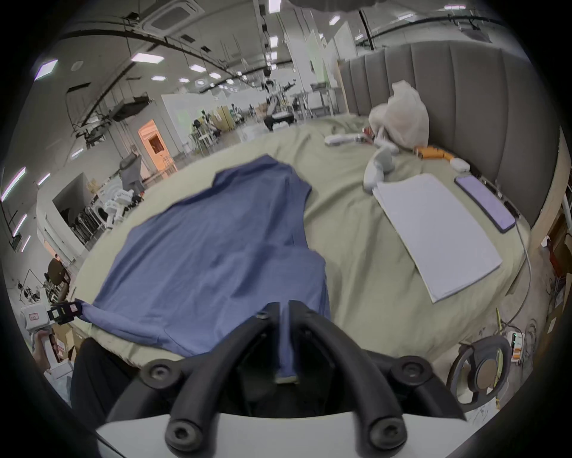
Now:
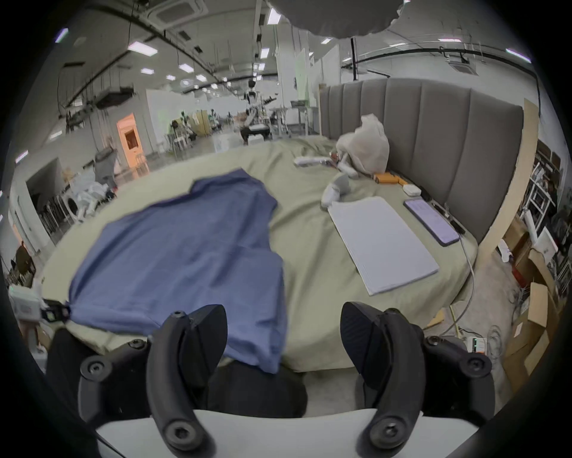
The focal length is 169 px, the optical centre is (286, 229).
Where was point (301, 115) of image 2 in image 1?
[324, 98]
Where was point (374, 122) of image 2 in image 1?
[408, 90]
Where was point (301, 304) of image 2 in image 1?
[349, 320]
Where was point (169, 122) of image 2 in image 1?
[191, 123]
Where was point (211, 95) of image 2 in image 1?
[229, 91]
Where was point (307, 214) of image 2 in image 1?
[349, 198]
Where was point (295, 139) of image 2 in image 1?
[322, 119]
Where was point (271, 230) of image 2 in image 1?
[307, 221]
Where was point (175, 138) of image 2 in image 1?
[200, 137]
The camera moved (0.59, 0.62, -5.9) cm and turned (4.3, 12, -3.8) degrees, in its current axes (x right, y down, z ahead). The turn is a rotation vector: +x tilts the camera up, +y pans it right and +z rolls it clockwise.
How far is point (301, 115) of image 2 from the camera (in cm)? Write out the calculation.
In image 1: (324, 98)
Lens distortion: too large to triangulate
Estimated depth ~ 393.3 cm
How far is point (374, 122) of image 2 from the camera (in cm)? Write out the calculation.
In image 1: (408, 90)
Lens distortion: too large to triangulate
Estimated depth ~ 40.9 cm
